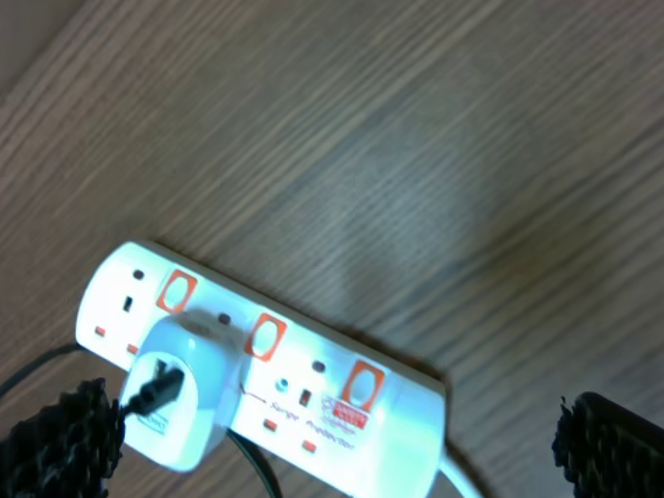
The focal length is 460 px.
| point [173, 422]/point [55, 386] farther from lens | Point [55, 386] |
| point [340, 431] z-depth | 22.1 cm |
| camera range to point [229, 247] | 26.0 cm |
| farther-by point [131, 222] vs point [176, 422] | 6.8 cm |
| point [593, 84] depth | 20.8 cm |
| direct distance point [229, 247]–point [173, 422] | 9.6 cm |
